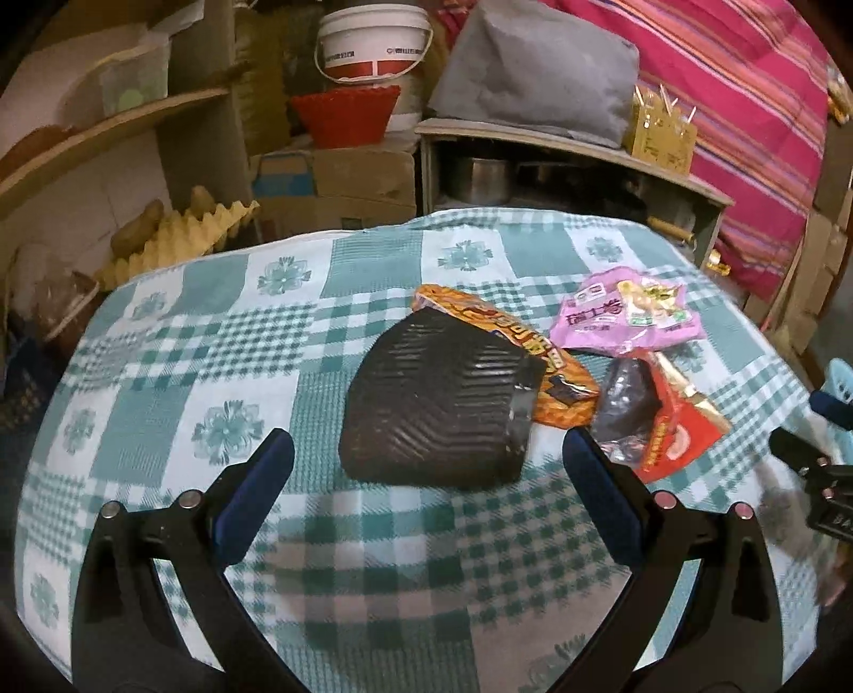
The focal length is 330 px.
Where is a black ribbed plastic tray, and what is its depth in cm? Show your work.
Pixel: (437, 410)
Endpoints: (349, 385), (531, 425)
Size in pixels = sqrt((531 - 349)**2 + (425 - 385)**2) = 186 px
Actual size ~ 7.6 cm
Distance from the camera = focal length * actual size / size in pixels = 330 * 7.6 / 186 = 13.5 cm
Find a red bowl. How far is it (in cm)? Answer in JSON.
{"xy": [347, 111], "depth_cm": 51.5}
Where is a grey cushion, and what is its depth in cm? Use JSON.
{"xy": [533, 70], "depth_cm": 51.1}
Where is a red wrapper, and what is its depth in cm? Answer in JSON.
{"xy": [666, 426], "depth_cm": 11.3}
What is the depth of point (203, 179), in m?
0.538
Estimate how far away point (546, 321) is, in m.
0.225
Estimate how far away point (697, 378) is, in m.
0.180
